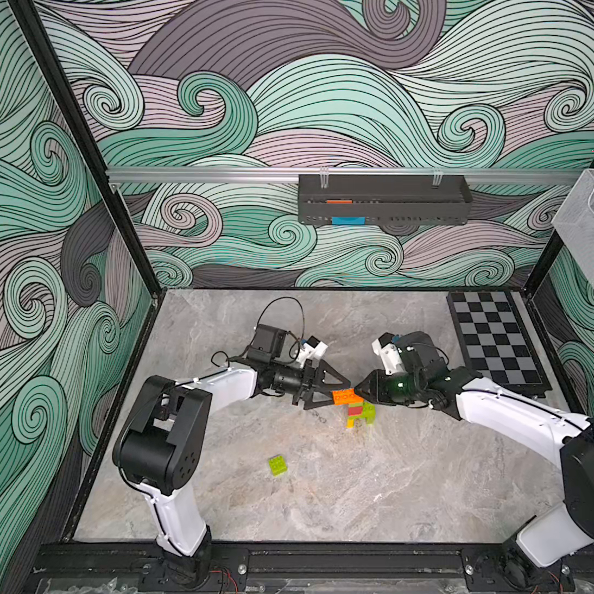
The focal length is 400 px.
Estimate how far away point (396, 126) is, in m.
0.90
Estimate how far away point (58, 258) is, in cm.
83.2
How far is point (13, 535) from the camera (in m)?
0.71
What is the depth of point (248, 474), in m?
0.87
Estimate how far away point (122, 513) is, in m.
0.82
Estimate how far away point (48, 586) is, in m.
0.73
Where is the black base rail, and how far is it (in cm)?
(379, 565), 76.2 cm
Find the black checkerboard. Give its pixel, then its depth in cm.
(497, 341), 106.2 cm
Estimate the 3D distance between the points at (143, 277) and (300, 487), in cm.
78.2
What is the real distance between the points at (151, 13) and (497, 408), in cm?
92.9
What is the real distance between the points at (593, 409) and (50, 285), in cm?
129.3
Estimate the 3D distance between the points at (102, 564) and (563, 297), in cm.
127.9
